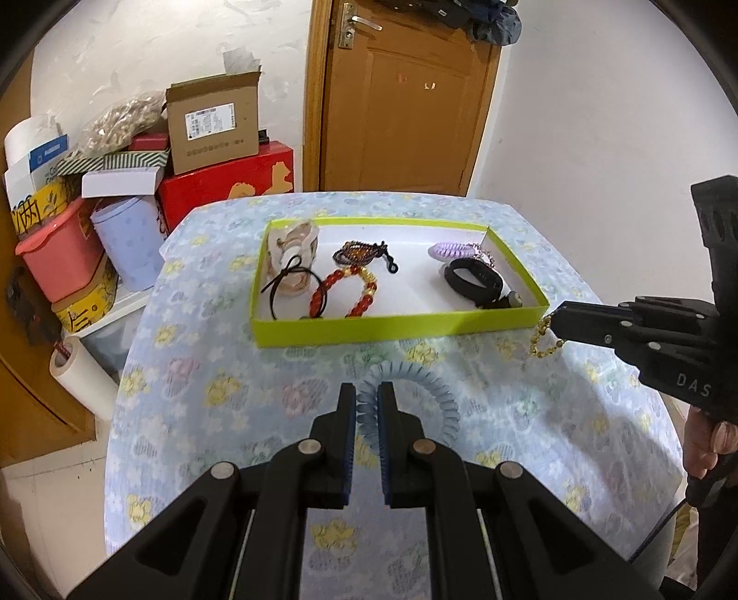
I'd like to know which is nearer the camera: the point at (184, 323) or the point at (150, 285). The point at (184, 323)
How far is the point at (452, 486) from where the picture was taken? 61 millimeters
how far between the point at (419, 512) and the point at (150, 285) 796 millimeters
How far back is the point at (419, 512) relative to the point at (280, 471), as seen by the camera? 76 millimeters
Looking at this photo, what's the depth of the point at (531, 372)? 225 millimeters
